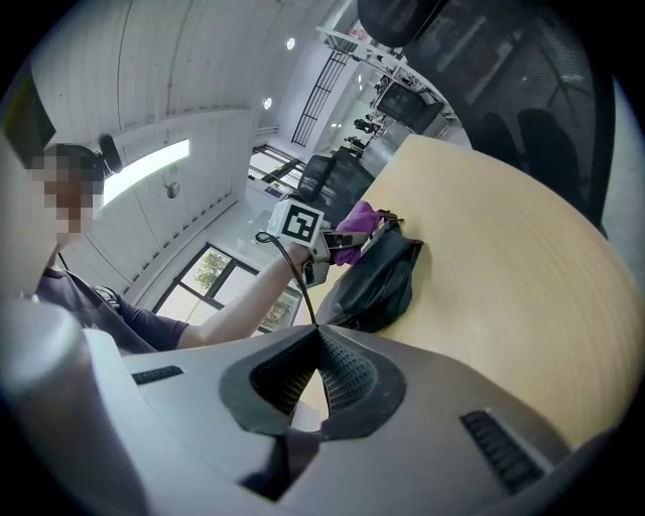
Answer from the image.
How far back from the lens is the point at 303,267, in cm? 29.0 cm.
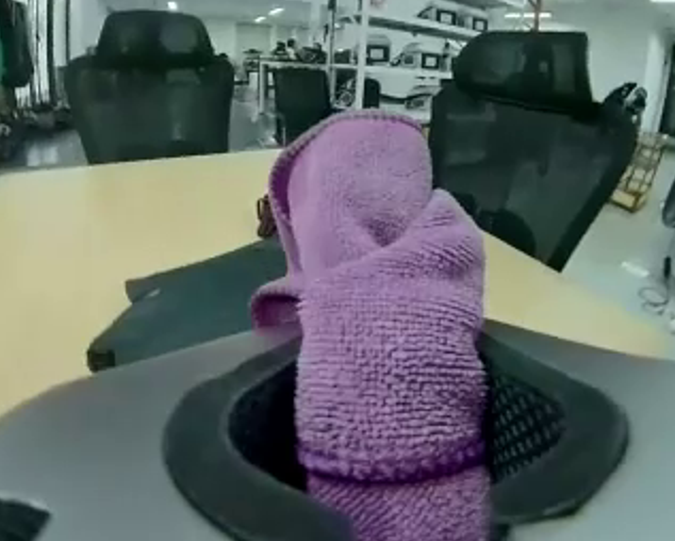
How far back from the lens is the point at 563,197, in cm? 52.5 cm.
